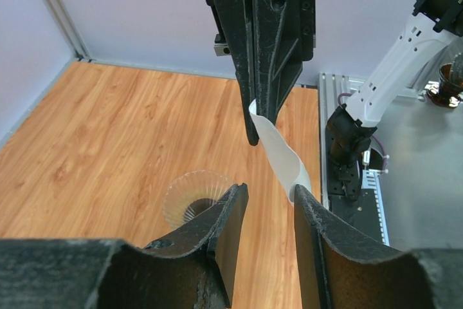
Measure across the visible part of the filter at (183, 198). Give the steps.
Real span ≈ 9.0 cm
Endpoints: (163, 212), (221, 174)
Span in the image = √((221 − 163)² + (212 − 174)²) = 69 px
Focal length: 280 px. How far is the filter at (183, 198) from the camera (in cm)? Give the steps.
Depth = focal length × real span / span in the image = 280 × 9.0 / 69 = 36.5 cm
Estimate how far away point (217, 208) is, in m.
0.11
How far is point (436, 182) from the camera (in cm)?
64.2
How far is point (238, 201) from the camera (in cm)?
12.1
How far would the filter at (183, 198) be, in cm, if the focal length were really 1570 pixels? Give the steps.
Depth = focal length × real span / span in the image = 1570 × 9.0 / 69 = 204.8 cm
